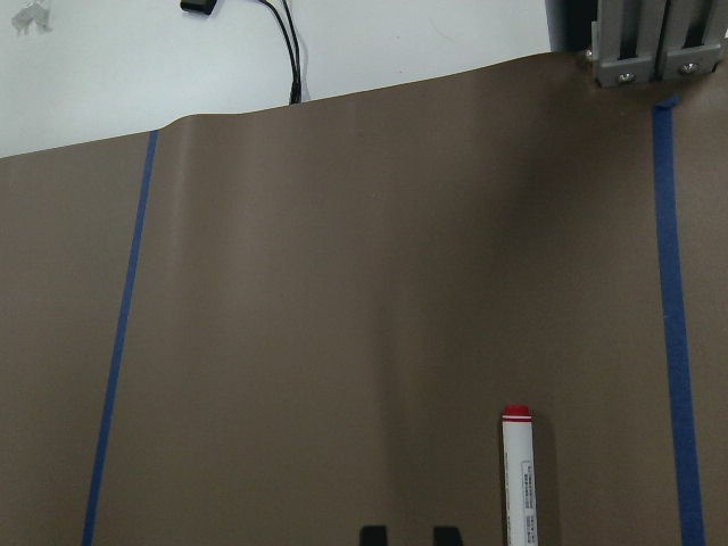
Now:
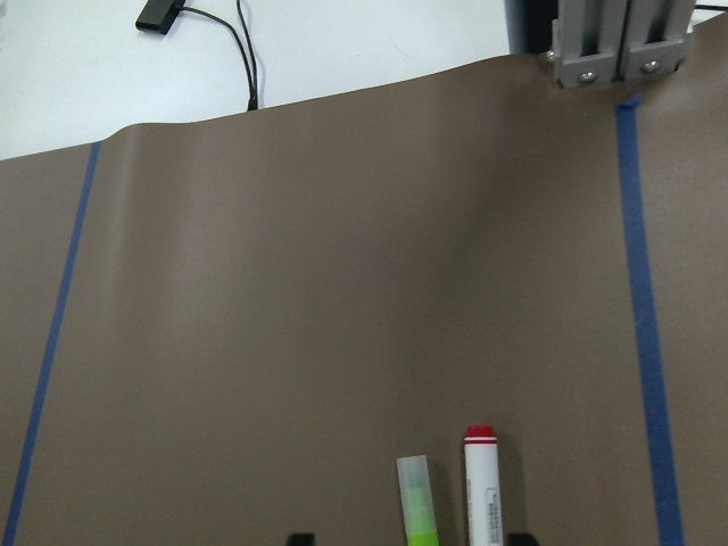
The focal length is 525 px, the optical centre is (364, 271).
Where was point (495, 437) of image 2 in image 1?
[530, 416]
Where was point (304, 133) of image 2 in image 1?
[351, 127]
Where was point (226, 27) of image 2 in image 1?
[269, 8]
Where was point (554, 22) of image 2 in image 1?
[593, 23]
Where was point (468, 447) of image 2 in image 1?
[505, 424]
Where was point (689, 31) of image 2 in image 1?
[727, 36]
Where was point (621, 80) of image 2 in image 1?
[659, 80]
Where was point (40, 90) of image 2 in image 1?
[90, 71]
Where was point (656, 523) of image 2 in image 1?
[674, 496]
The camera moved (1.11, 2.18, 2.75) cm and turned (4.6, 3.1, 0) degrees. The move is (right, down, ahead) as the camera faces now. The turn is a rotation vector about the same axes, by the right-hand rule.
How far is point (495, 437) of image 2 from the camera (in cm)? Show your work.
Same point in image 1: (530, 416)
Lens distortion: small
Corrected for the turn = (530, 416) rotated by (-4.6, -3.1, 0) degrees = (503, 460)
Disparity in y = 460 − 437 = 23 px
Pixels from centre = 460 − 271 = 189 px
Depth = (focal length × move down − pixels from centre × move ahead) / disparity = (525 × 2.18 − 189 × 2.75) / 23 = (1144.5 − 519.75) / 23 = 624.75 / 23 = 27.2 cm
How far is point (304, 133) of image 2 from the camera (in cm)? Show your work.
Same point in image 1: (351, 127)
Lens distortion: small
Corrected for the turn = (351, 127) rotated by (-4.6, -3.1, 0) degrees = (323, 171)
Disparity in y = 171 − 133 = 38 px
Pixels from centre = 171 − 271 = -100 px
Depth = (focal length × move down − pixels from centre × move ahead) / disparity = (525 × 2.18 − (-100) × 2.75) / 38 = (1144.5 − (-275)) / 38 = 1419.5 / 38 = 37.4 cm
